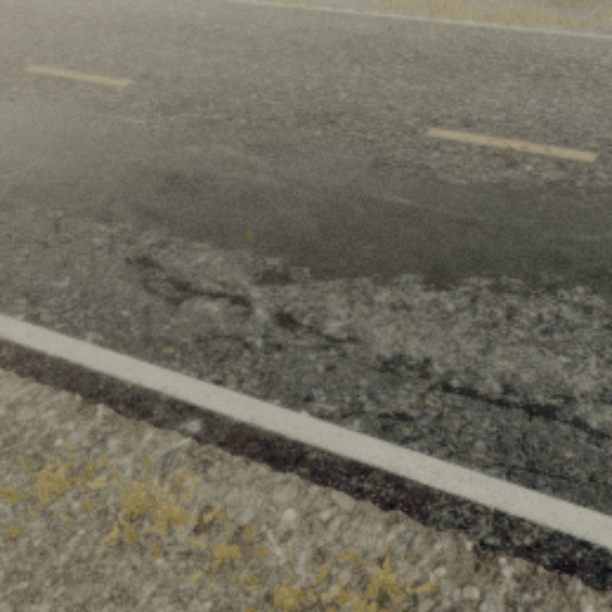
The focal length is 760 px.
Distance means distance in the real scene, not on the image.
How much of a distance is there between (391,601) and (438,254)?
2564 millimetres

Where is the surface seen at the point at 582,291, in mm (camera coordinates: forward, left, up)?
(4992, -1840, 111)

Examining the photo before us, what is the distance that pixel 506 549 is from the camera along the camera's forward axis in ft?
12.3

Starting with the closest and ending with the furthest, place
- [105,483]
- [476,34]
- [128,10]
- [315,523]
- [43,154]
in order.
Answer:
[315,523]
[105,483]
[43,154]
[476,34]
[128,10]

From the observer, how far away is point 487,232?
5.57 m

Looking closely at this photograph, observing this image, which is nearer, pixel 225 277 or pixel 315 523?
pixel 315 523

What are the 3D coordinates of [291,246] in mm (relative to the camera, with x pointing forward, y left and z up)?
(5621, 101, 460)

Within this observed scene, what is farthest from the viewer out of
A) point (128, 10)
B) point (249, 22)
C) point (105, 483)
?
point (128, 10)

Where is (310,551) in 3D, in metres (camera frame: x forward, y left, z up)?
(3.86, -0.03, -1.20)

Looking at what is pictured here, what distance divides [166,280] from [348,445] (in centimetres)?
198

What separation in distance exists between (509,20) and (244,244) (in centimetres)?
643

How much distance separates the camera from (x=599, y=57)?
330 inches

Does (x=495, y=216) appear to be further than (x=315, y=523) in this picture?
Yes

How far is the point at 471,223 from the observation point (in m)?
5.68

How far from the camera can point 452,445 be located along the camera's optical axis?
163 inches

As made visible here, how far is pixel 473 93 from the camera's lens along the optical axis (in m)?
7.61

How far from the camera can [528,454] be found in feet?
13.3

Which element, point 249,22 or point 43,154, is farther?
point 249,22

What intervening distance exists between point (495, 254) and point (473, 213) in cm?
54

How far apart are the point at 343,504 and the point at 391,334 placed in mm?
1212

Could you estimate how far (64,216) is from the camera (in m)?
6.18

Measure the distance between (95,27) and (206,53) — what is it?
6.89 feet

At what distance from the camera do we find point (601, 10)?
34.1ft
